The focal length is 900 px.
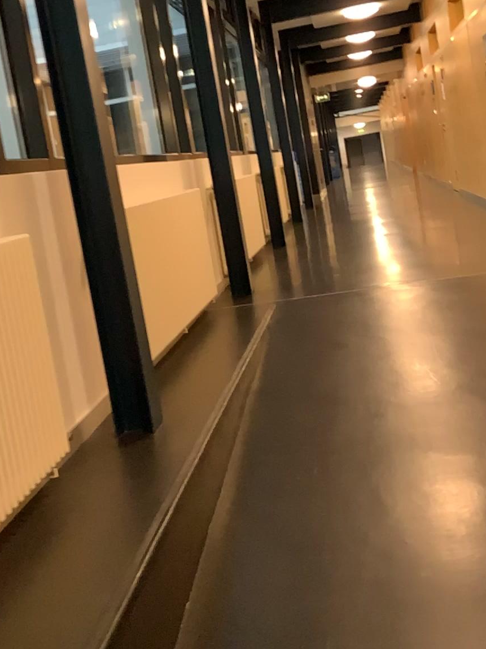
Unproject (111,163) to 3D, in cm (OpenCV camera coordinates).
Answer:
(-51, -63, 344)

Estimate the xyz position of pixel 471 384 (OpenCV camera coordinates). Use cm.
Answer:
(98, 25, 398)

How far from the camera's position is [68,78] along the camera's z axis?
328cm

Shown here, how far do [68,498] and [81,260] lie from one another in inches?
39.4

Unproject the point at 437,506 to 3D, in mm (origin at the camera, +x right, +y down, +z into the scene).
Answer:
(619, 579, 2980)

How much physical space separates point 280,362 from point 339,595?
218cm

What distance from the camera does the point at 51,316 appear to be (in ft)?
11.1

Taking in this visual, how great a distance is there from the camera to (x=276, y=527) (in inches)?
119

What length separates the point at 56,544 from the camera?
2.51m

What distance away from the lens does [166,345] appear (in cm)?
448

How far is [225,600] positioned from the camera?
2669mm

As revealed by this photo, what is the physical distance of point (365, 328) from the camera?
502 centimetres

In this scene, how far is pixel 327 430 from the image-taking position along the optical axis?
375cm

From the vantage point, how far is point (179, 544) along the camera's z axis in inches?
109
